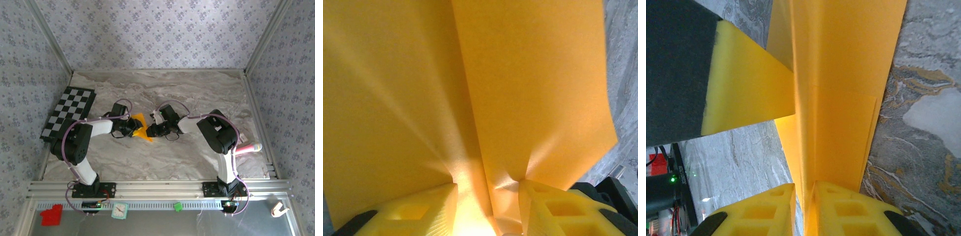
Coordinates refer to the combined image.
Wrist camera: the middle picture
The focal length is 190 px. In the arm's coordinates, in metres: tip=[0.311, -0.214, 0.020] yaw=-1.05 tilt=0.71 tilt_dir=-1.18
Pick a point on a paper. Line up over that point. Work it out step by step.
Paper: pixel (519, 89)
Going straight down, the gripper lands at: (477, 183)
Error right in the picture: about 0.024 m
Error up in the picture: about 0.045 m
Picture right, in the arm's axes = (cos(yaw), sin(yaw)) = (cos(-1.05), sin(-1.05)) = (0.498, -0.867)
Picture up, in the arm's axes = (-sin(yaw), cos(yaw)) = (0.867, 0.498)
Move = error right * picture right + error up * picture up = 0.024 * (0.498, -0.867) + 0.045 * (0.867, 0.498) = (0.051, 0.002) m
Target = tip + move = (0.311, -0.214) + (0.051, 0.002) = (0.362, -0.212) m
Distance to move = sqrt(0.051^2 + 0.002^2) = 0.051 m
Lined up before moving (within 0.02 m)? 0.051 >= 0.02, so no
